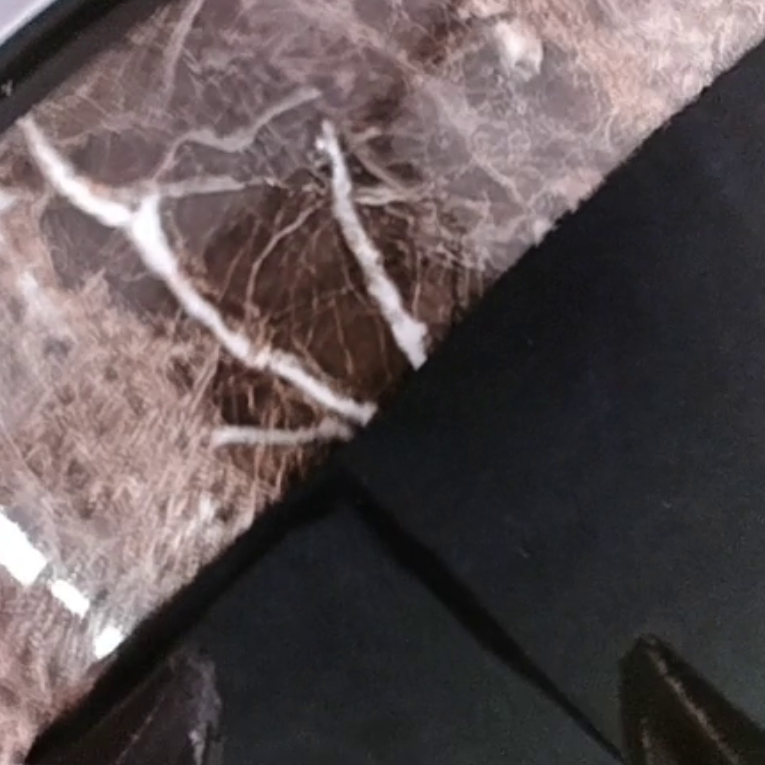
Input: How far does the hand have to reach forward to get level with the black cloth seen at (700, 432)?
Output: approximately 3.1 inches
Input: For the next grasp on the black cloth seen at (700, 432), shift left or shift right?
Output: right
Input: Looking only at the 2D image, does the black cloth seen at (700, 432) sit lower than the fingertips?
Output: no
